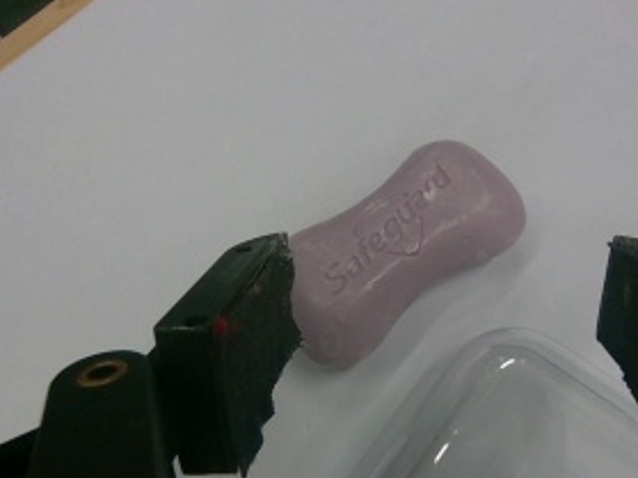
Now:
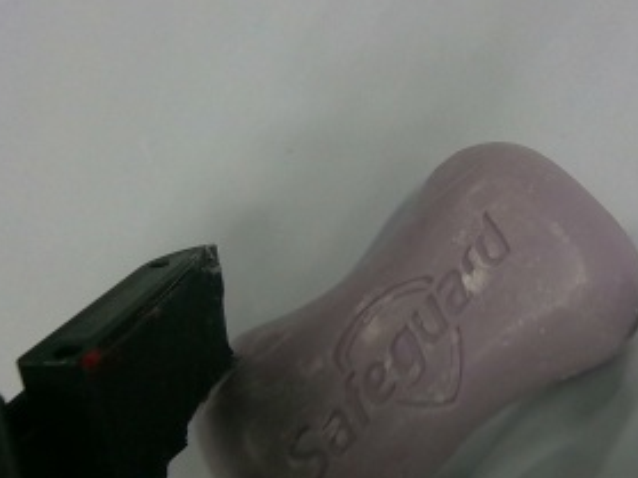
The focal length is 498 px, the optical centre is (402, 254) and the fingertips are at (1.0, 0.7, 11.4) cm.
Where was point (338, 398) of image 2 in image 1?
[354, 250]
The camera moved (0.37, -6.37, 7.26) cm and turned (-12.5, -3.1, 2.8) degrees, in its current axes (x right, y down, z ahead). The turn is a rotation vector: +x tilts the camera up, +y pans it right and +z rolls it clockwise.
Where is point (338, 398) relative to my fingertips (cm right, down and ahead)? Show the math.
In image 1: (354, 250)
Lens distortion: small
With the camera's turn undone = (354, 250) rotated by (12.5, 3.1, -2.8) degrees = (377, 141)
Parallax in y = 141 − 398 = -257 px
Pixels from centre = 141 − 254 = -113 px
Depth = (focal length × move down − pixels from centre × move ahead) ÷ parallax = (498 × (-6.37) − (-113) × 7.26) ÷ (-257) = (-3172.26 − (-820.38)) ÷ (-257) = -2351.88 ÷ (-257) = 9.2 cm
Right of the camera = (x − centre x) × depth ÷ focal length = (338 − 402) × 9.2 ÷ 498 = -1.2 cm
Down from the camera = (y − centre y) × depth ÷ focal length = (398 − 254) × 9.2 ÷ 498 = 2.7 cm
Offset = (right, down, depth) − fingertips = (-1.2, 2.7, 9.2) − (1.0, 0.7, 11.4) = (-2.2, 2.0, -2.2) cm
Would closing now pinch that exact spot? maybe
